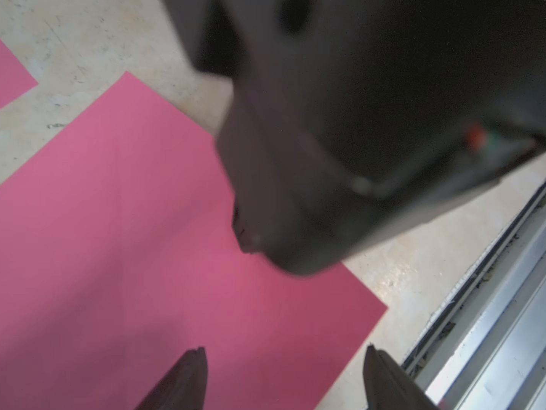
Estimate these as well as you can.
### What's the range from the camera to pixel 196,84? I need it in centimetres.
15.6 centimetres

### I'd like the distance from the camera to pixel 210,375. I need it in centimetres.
12.4 centimetres

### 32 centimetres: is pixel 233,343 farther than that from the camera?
no

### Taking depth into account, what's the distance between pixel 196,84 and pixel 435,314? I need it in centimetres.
18.8 centimetres

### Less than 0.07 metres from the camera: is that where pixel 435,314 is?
no

